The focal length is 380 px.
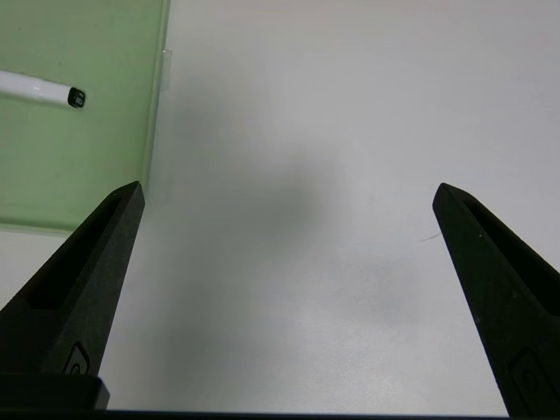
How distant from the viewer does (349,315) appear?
25.7cm

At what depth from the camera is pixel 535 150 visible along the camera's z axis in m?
0.268

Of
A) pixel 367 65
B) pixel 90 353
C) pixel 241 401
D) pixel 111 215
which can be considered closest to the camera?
pixel 90 353

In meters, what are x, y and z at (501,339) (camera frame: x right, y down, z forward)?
(0.049, 0.029, 0.086)

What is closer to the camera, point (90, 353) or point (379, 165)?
point (90, 353)

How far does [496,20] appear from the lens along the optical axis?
10.94 inches

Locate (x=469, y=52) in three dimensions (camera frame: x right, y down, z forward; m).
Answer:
(0.133, -0.111, 0.275)

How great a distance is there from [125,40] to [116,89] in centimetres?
3.8

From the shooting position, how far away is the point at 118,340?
0.254m

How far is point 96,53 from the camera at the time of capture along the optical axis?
0.889 feet

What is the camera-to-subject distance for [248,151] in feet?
0.877

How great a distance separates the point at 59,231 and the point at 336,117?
0.213 metres

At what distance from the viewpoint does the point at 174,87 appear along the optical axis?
272 mm

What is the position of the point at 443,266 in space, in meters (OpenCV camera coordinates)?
(0.109, 0.038, 0.260)

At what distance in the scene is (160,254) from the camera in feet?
0.853

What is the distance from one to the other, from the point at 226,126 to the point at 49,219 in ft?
0.470

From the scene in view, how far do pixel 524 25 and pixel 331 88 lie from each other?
0.470 feet

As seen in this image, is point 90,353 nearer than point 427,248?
Yes

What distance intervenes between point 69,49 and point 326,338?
0.917 ft

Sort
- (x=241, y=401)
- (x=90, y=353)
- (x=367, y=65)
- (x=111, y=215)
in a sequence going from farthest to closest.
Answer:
(x=367, y=65)
(x=241, y=401)
(x=111, y=215)
(x=90, y=353)

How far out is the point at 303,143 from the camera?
26.8cm

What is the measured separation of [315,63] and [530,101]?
0.151 m

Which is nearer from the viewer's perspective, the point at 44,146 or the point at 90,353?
the point at 90,353
